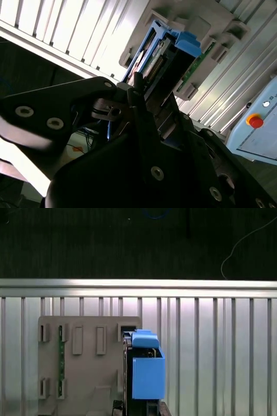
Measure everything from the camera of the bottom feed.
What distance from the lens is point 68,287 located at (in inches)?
16.43

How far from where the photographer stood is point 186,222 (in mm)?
1309

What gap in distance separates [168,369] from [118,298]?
0.181m

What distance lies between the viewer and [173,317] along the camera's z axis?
43.5 cm

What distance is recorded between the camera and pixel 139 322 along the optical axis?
1.377 ft

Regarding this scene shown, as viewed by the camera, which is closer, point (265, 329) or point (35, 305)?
point (35, 305)

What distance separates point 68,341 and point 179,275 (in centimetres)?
100.7

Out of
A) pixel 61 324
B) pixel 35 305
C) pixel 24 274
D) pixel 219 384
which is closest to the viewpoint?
pixel 61 324

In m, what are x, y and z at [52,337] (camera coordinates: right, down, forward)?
(-0.171, 0.051, 0.399)

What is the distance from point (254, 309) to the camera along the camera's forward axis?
0.452 meters

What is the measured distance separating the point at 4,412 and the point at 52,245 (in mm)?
1056

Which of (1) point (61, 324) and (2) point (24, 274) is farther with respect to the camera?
(2) point (24, 274)

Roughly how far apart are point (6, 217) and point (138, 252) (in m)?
0.813

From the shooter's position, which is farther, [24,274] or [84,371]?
[24,274]

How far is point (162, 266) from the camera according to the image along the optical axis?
50.46 inches

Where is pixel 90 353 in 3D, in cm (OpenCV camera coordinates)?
(-9.7, 8.2, 40.6)

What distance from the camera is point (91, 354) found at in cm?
40.6

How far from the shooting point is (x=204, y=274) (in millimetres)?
1304

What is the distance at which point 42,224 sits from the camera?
122.5cm

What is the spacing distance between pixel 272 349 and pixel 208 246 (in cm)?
100.1

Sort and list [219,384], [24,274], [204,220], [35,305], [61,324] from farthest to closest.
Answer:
[204,220], [24,274], [219,384], [35,305], [61,324]

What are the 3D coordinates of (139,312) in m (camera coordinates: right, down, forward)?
(0.001, 0.001, 0.430)

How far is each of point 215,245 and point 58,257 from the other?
966 millimetres
